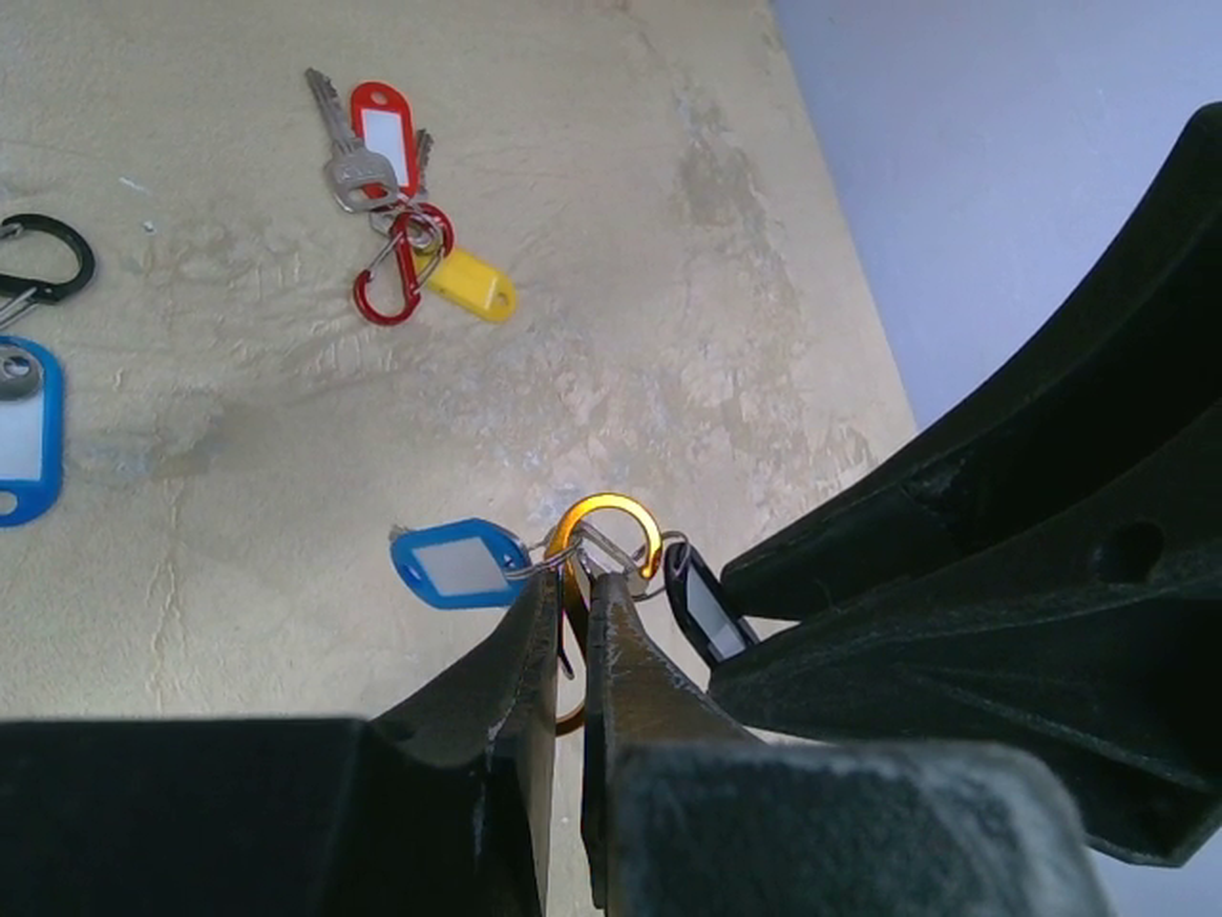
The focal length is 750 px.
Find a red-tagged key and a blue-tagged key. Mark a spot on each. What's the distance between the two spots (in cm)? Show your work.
Red-tagged key: at (379, 106), depth ≈ 27.7 cm
Blue-tagged key: at (455, 564), depth ≈ 16.7 cm
Difference across the image ≈ 16.6 cm
Depth difference = 27.7 - 16.7 = 11.0 cm
Straight-line distance = sqrt(difference across the image^2 + depth difference^2) = sqrt(16.6^2 + 11.0^2) = 19.9 cm
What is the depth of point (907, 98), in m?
0.512
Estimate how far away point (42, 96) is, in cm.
20.5
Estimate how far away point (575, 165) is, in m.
0.351
